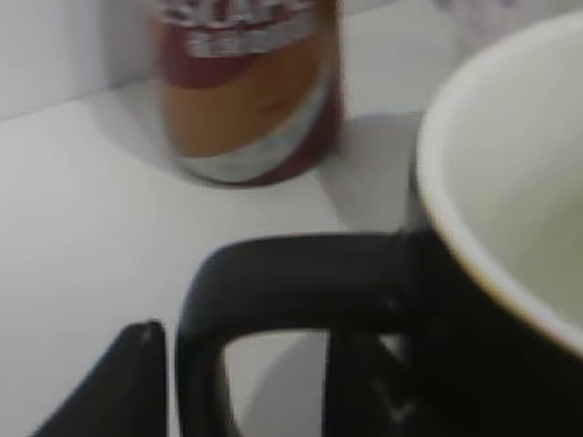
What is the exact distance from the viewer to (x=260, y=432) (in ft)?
0.580

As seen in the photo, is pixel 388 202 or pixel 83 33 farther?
pixel 83 33

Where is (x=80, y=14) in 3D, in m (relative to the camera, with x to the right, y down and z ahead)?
(-0.073, -0.071, 0.282)

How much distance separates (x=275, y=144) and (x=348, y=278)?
138 mm

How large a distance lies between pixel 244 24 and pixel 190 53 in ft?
0.057

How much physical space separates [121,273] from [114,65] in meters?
0.107

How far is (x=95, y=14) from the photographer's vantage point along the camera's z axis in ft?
0.932

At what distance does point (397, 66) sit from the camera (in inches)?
11.72

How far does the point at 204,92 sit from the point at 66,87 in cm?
9.1

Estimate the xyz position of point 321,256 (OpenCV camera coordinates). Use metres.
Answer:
(0.004, 0.005, 0.104)

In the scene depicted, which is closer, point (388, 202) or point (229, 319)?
point (229, 319)

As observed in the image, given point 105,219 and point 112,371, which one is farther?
point 105,219

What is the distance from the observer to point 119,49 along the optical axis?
0.295 metres

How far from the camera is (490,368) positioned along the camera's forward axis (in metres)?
0.083

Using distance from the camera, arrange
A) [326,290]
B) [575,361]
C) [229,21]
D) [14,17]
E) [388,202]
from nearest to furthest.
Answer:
1. [575,361]
2. [326,290]
3. [229,21]
4. [388,202]
5. [14,17]

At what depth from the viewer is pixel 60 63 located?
28.8 cm

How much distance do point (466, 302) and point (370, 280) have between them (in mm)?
18

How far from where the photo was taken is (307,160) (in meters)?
0.244

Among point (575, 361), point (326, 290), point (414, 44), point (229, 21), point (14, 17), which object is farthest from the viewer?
point (414, 44)

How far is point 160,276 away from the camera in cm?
21.7

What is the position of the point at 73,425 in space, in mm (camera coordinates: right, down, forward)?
(-23, 22, 88)

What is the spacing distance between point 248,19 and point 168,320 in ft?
0.258

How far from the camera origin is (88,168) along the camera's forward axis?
0.261 metres
